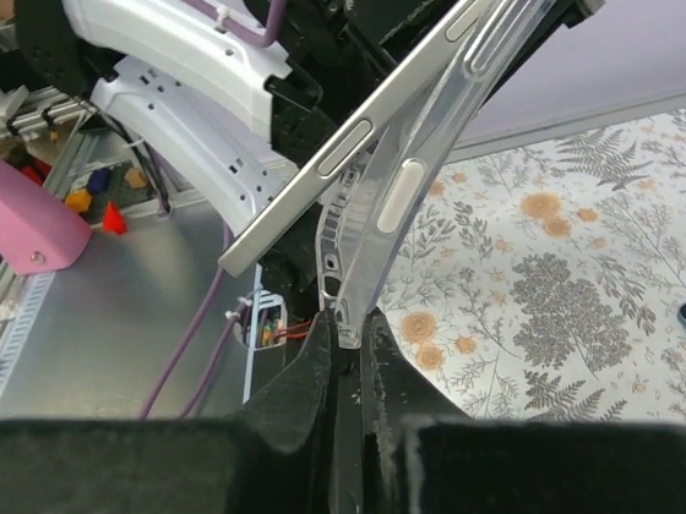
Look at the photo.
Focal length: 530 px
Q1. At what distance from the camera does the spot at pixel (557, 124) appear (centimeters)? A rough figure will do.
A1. 75 cm

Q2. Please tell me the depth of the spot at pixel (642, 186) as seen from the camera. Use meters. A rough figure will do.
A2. 0.61 m

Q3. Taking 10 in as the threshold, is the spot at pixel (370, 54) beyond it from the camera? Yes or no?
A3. no

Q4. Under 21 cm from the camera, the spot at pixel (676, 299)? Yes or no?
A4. no

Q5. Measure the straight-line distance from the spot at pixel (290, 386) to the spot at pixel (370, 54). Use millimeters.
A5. 155 mm

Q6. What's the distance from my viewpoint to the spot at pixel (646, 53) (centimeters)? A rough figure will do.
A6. 73 cm

